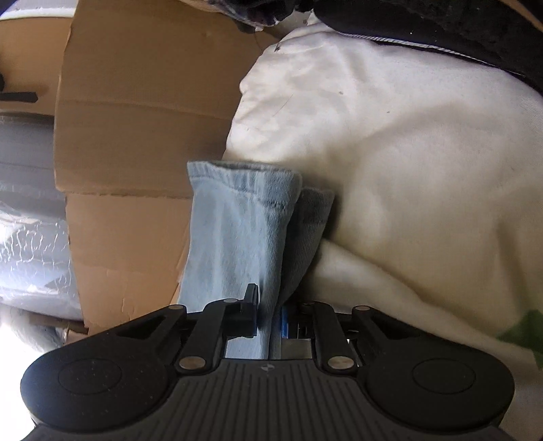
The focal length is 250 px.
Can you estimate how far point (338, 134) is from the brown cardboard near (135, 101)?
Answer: roughly 7.5 inches
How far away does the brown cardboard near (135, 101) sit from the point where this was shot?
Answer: The camera is 7.5 inches from the brown cardboard near (135, 101).
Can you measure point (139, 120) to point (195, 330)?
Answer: My estimate is 8.6 inches.
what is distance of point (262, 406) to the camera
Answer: It's roughly 1.7 inches from the lens.
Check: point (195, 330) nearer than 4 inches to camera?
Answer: Yes
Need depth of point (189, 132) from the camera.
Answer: That's 9.3 inches.
